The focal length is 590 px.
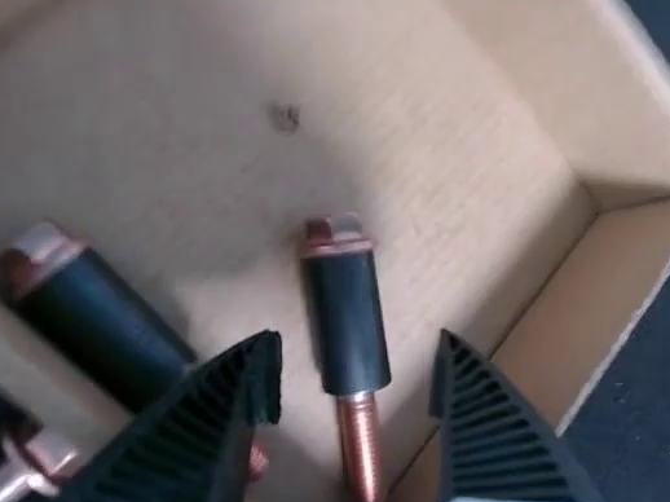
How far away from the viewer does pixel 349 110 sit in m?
0.180

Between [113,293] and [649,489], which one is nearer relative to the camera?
[113,293]

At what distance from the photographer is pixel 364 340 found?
166 mm

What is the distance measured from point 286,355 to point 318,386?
1.4cm

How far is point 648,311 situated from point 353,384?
0.121 metres

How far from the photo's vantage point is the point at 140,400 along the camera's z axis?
0.138m

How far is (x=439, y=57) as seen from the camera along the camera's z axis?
193mm

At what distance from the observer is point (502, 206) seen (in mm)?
201

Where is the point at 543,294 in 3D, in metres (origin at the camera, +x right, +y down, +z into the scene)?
(0.071, 0.015, 0.204)

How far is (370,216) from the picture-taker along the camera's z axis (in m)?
0.181

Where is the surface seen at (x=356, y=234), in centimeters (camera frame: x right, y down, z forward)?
(0.6, -0.5, 16.9)

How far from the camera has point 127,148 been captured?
155 millimetres

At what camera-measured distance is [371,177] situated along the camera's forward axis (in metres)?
0.182

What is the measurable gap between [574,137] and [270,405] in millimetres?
141

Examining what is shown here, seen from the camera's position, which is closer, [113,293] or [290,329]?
[113,293]

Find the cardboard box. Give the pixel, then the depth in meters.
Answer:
[631, 233], 0.197 meters

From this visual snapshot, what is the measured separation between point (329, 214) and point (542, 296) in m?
0.082

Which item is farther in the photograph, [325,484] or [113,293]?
[325,484]
